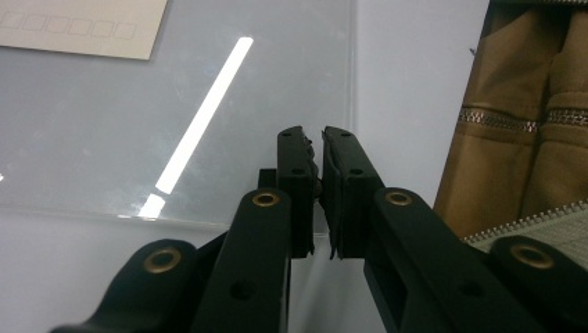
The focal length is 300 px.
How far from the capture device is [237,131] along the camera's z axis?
0.398 feet

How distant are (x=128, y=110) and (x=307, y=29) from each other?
0.087 meters

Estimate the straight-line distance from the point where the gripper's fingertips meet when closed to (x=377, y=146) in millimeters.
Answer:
32

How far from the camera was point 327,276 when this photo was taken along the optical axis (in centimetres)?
10.4

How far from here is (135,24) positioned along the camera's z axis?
138 mm

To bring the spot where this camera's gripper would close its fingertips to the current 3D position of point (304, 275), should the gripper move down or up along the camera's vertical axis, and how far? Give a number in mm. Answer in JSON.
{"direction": "down", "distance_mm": 42}

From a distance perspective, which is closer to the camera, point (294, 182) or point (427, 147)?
point (294, 182)

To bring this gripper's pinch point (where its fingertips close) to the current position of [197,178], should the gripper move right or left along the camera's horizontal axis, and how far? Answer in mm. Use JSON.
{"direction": "left", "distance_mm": 41}

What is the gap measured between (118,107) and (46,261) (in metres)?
0.062

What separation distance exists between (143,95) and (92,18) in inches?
2.00

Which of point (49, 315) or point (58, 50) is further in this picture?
point (58, 50)

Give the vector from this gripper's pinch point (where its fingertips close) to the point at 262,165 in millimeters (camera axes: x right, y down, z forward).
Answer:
(-17, 4, 9)

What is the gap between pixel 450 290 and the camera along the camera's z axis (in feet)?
0.162

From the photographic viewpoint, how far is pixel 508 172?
0.517ft

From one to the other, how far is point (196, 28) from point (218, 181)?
75 millimetres

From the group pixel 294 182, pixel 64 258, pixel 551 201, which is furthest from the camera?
pixel 551 201

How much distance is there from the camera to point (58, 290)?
0.100 metres

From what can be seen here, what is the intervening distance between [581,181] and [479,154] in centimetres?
4.8

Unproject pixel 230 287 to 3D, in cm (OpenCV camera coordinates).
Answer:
(-1.1, 2.0, 5.1)

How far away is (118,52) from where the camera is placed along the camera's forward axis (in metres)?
0.133

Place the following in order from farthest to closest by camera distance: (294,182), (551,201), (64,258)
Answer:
(551,201) > (64,258) > (294,182)

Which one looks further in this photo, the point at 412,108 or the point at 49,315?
the point at 412,108

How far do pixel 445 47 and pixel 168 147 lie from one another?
0.131 metres

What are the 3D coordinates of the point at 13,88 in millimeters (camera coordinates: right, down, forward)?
(-118, -33, 125)

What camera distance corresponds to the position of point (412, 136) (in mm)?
123

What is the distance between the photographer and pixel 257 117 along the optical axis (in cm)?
12.4

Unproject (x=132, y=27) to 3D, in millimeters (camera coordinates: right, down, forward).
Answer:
(-75, -64, 138)
